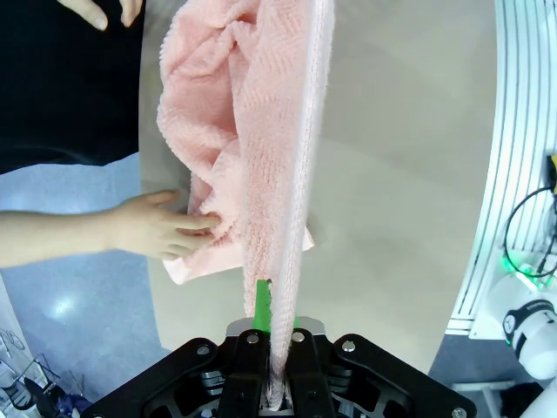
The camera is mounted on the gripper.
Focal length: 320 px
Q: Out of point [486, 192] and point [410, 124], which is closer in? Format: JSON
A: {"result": "point [410, 124]"}
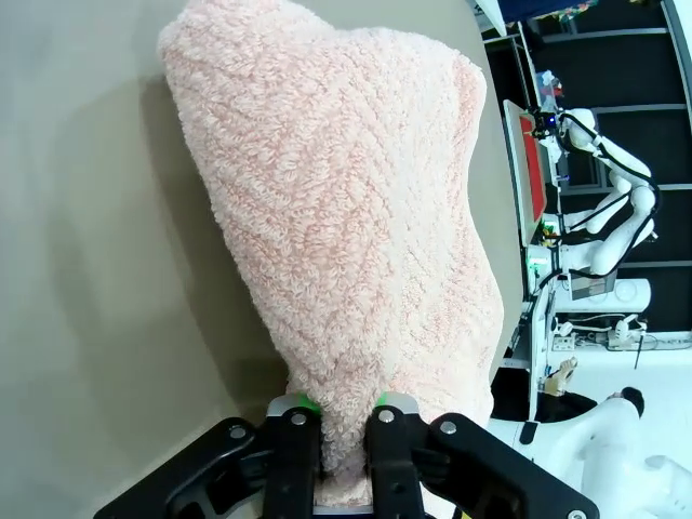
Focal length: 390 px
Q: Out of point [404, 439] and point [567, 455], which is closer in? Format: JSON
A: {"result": "point [404, 439]"}
